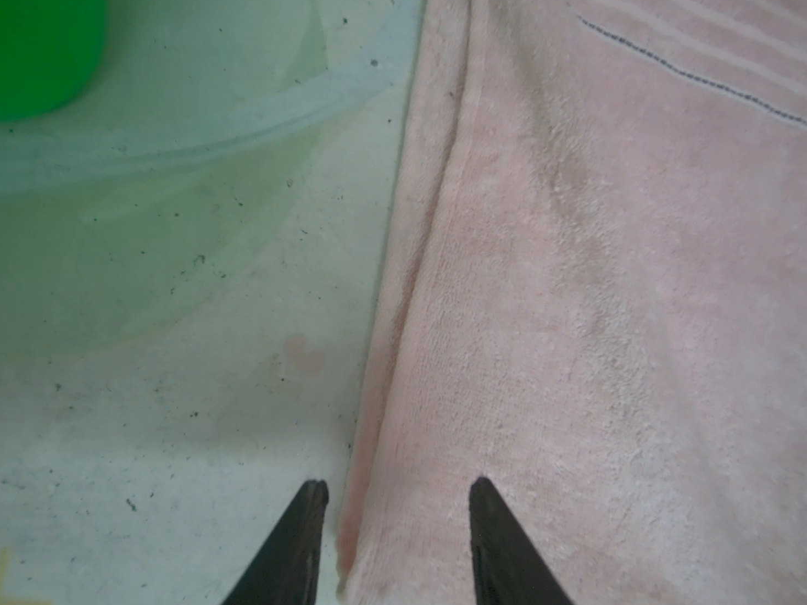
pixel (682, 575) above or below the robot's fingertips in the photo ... below
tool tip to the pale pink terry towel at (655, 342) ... 13.2 centimeters
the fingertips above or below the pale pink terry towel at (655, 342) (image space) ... below
